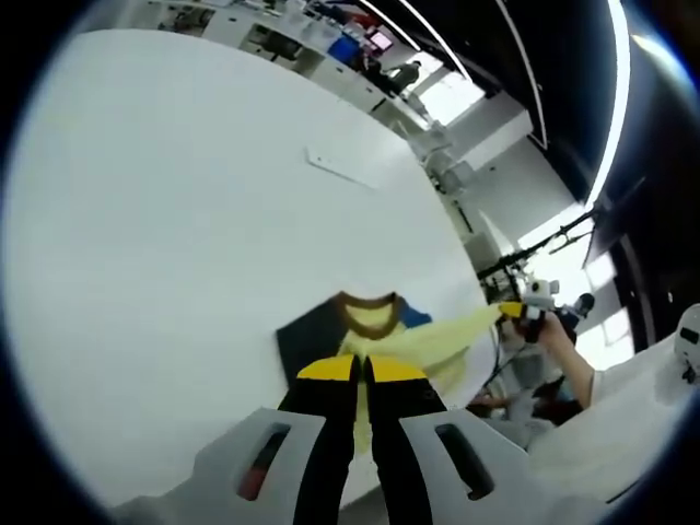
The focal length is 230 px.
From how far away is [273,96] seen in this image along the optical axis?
1.576 feet

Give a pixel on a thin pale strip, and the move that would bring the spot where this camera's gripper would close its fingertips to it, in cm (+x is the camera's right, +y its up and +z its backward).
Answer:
(339,171), offset (-4.2, 24.8, -37.6)

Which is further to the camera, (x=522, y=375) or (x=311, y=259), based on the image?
(x=522, y=375)

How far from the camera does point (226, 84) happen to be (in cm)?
36.9

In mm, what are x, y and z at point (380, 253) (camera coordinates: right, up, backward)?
(40, 10, -452)

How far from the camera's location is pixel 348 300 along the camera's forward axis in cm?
32.5

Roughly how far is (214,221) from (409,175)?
77.4 centimetres

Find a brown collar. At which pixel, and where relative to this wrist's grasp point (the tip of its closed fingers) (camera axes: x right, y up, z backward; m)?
(366,303), offset (0.014, -0.019, -0.226)

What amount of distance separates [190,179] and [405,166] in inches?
32.34

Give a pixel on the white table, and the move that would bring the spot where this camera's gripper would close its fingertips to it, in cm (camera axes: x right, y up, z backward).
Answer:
(186, 219), offset (-20.0, 9.6, -9.0)

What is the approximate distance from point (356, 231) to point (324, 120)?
0.41 meters

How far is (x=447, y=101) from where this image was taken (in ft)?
15.79

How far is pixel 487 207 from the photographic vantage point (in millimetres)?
4333

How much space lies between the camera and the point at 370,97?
2024 millimetres

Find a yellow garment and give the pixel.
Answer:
[421, 341]

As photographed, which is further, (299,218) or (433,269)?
(433,269)

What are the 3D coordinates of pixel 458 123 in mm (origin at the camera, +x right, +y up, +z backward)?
(1977, 2690, -3743)

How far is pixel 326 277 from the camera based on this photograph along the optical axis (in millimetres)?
329

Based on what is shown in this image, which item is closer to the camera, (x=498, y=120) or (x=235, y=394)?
(x=235, y=394)

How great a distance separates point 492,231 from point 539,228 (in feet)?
8.45

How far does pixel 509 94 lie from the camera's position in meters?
2.97
